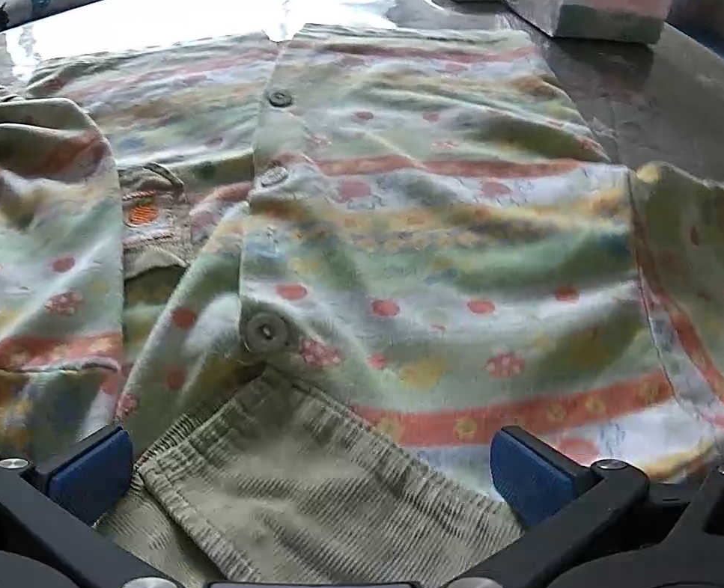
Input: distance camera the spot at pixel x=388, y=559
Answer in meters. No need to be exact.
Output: It's roughly 0.13 meters from the lens.
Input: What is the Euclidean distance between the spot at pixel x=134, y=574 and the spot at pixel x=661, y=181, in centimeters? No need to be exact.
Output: roughly 26 centimeters
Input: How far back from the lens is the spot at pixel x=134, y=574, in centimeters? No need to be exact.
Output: 6 centimeters, roughly.
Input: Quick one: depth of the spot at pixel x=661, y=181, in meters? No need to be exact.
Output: Roughly 0.23 meters from the viewpoint.
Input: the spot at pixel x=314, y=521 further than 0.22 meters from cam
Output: no
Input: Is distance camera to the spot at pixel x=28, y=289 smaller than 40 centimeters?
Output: yes
